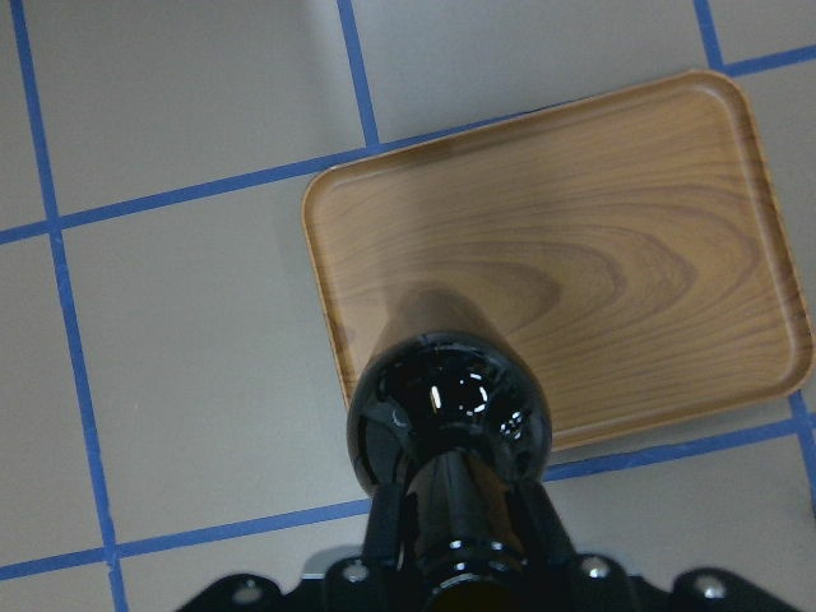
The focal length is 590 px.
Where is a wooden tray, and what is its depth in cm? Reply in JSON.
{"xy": [604, 228], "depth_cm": 40.4}
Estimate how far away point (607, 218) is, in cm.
40.4
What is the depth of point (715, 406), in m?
0.394
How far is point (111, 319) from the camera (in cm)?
42.5
